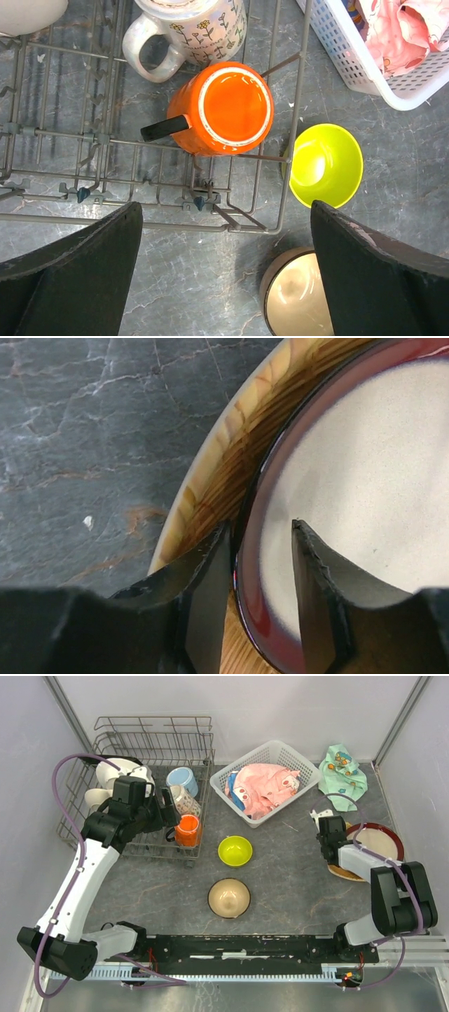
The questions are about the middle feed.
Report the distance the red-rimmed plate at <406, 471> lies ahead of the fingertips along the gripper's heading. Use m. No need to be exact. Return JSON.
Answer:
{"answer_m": 0.04}
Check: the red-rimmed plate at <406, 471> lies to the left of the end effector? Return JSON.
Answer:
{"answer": false}
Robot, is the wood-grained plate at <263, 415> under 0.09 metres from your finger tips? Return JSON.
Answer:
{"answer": true}
